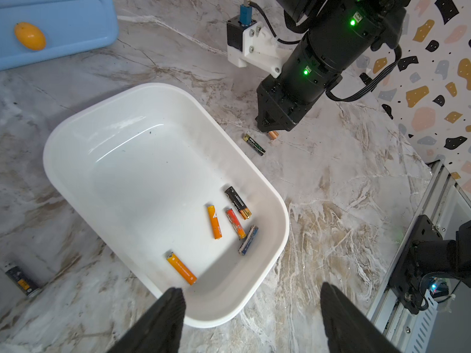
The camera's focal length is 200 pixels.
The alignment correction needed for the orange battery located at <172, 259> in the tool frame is 9.6 cm left and 9.4 cm down.
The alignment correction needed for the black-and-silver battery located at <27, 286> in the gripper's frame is 21.4 cm left and 7.8 cm down.
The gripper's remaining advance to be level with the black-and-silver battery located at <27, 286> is 6.5 cm.
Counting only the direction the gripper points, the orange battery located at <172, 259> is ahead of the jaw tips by 11.1 cm.
